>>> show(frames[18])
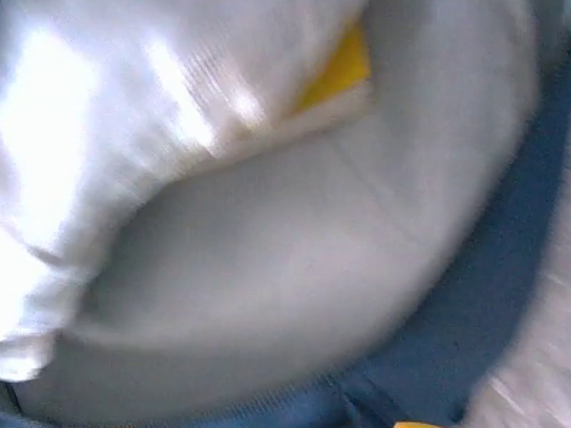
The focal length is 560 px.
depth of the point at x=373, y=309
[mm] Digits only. 222
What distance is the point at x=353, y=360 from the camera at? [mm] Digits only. 225
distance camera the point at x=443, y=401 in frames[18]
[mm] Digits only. 211
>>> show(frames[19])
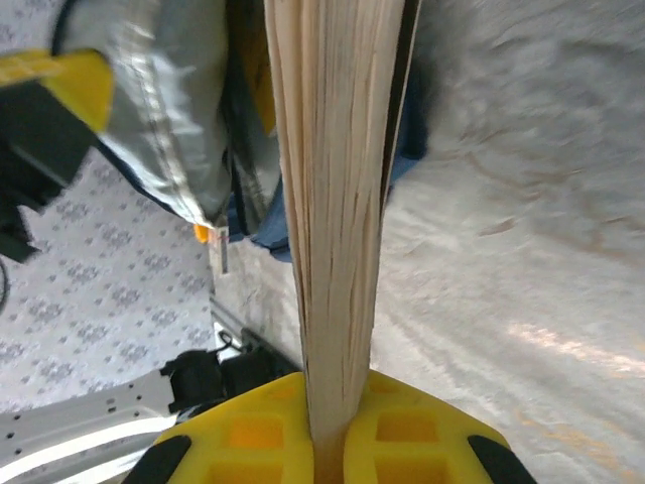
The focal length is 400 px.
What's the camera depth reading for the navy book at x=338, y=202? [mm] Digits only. 59
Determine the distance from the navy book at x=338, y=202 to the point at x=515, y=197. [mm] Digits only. 194
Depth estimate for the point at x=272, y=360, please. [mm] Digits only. 568
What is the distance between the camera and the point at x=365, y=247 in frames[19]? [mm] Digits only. 63
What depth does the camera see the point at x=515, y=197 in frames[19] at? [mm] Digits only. 221
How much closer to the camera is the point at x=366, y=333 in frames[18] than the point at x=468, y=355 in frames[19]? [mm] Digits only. 42
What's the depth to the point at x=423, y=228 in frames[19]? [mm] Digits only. 284
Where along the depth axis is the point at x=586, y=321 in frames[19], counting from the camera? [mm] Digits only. 197
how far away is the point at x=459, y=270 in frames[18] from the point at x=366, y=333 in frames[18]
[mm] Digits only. 44
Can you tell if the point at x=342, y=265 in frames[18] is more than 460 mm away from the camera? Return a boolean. false
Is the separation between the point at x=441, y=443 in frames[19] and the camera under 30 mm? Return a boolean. false
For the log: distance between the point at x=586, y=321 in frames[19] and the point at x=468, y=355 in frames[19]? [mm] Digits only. 85
